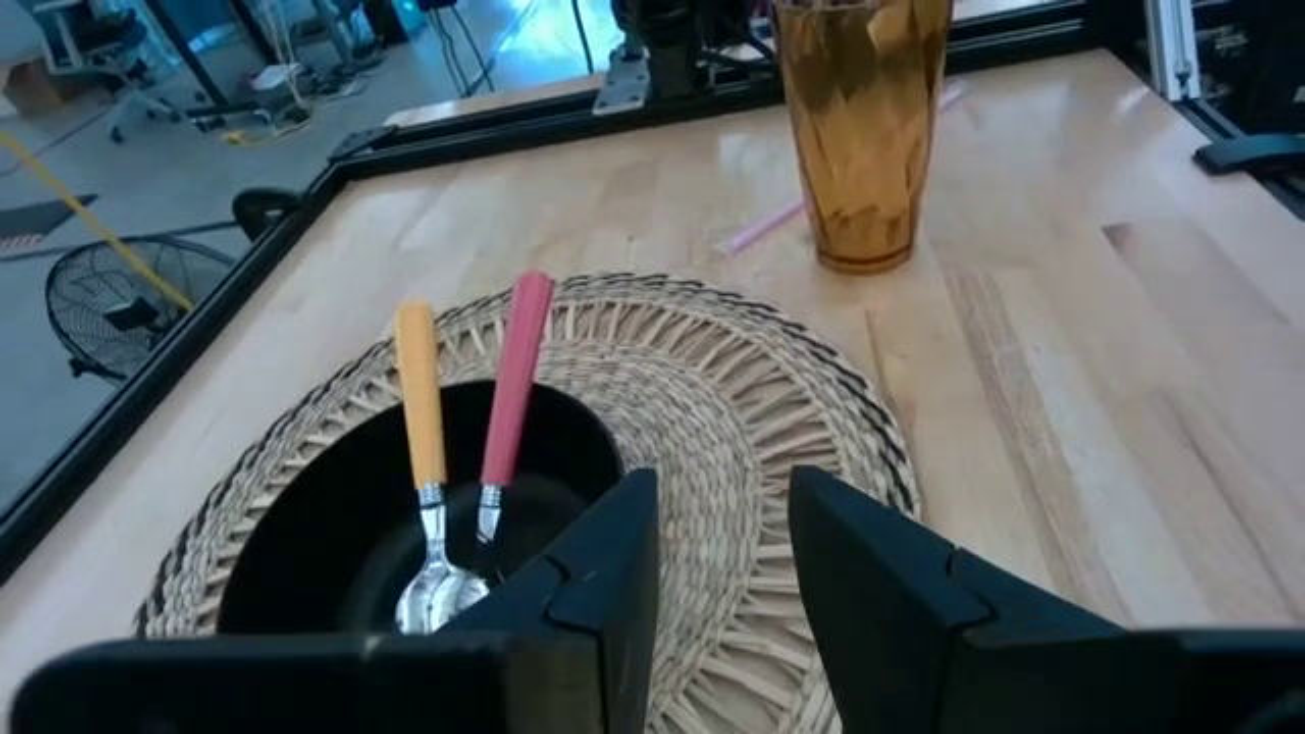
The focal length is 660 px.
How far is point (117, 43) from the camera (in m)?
4.336
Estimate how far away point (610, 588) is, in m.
0.066
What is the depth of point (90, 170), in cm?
398.2
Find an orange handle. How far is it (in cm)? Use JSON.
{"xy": [416, 398], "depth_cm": 29.4}
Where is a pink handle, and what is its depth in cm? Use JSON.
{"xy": [512, 388], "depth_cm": 28.6}
